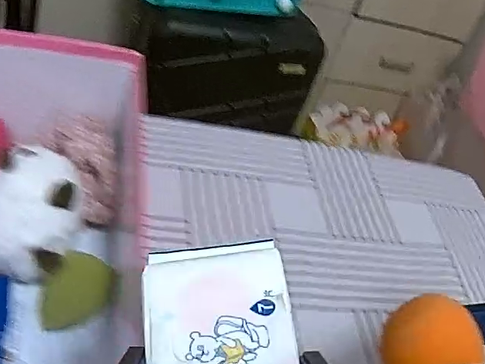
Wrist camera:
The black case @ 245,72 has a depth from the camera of 1.025 meters.
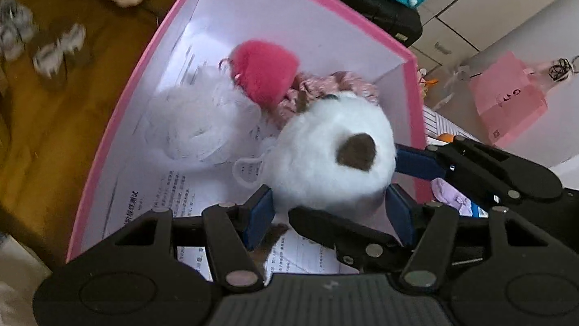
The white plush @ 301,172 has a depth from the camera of 0.136 meters.
